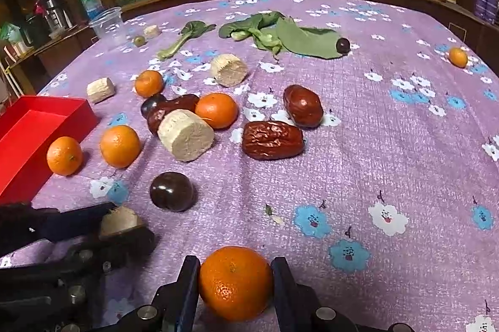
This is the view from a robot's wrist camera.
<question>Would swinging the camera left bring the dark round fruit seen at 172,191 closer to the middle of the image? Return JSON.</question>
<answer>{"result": "yes"}</answer>
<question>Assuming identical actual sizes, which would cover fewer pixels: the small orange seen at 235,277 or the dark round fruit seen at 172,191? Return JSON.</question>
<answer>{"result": "the dark round fruit"}</answer>
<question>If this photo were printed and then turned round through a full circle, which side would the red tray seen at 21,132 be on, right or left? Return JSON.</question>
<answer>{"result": "left"}</answer>
